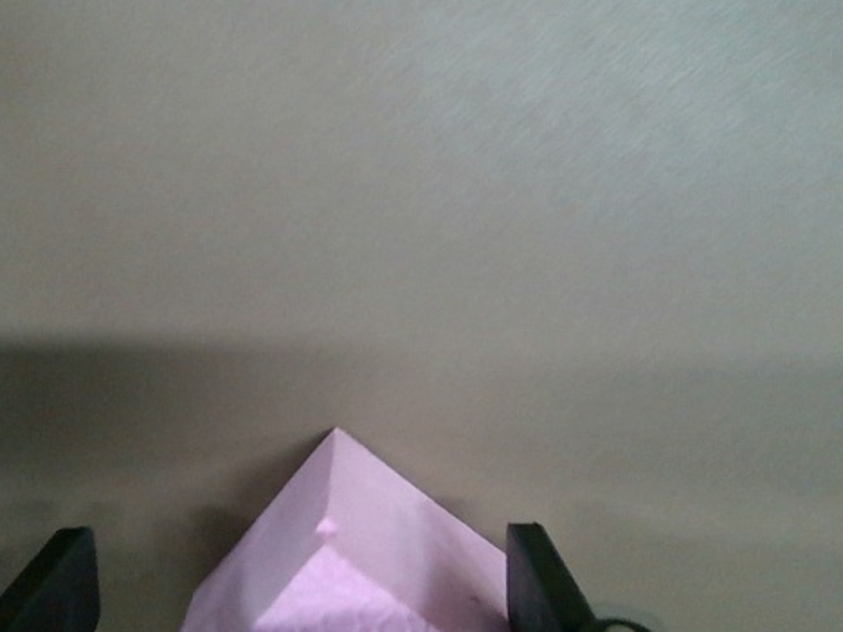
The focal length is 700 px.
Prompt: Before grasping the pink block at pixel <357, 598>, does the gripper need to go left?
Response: no

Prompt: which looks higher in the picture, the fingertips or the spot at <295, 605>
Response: the fingertips

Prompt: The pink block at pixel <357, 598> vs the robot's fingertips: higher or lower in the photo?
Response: lower

